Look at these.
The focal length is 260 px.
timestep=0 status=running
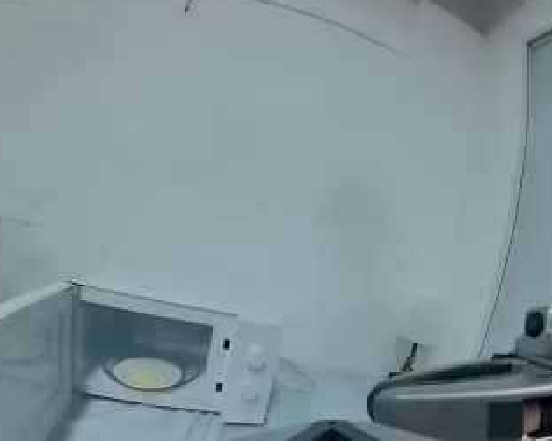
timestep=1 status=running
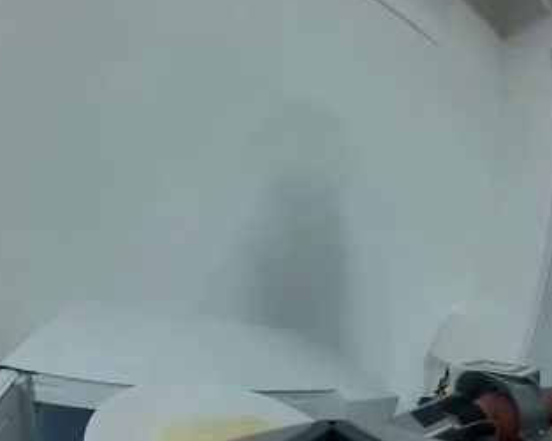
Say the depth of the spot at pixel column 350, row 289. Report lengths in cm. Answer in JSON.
{"value_cm": 68.5}
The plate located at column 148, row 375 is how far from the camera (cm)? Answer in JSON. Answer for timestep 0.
{"value_cm": 51.6}
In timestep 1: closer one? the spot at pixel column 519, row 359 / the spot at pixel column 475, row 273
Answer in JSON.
{"value": "spot at pixel column 519, row 359"}
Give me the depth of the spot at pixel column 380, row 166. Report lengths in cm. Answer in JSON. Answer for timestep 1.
{"value_cm": 74.9}
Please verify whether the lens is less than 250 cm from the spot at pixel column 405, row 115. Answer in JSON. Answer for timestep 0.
{"value": true}
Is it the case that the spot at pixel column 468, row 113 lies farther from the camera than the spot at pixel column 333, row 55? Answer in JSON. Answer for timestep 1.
{"value": true}
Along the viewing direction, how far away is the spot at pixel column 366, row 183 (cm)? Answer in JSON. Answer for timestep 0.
{"value_cm": 96.4}
